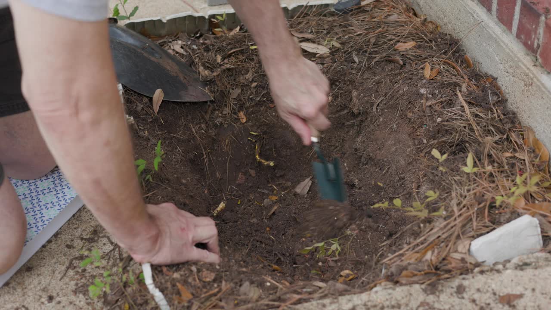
(1) In this picture, how far from the camera is the green leafy plant at <415, 206>? Measure in centimeters. Round it. Leave out the unit.
Solution: 116
(2) In this picture, how far from the camera is the white rock fragment? Measure in centimeters. Round it. Leave out the unit.
Solution: 109
(3) In this picture, how far from the camera is the white plastic tube? Measure in centimeters. Round it. Leave out the unit.
Solution: 107
(4) In this picture, how far from the camera is point <353, 48>? Measure in centimeters. Round it. Leave out the unit.
Solution: 157
(5) In this picture, how far from the camera is point <438, 178>? Measure in centimeters. Round it. Leave out the unit.
Solution: 123
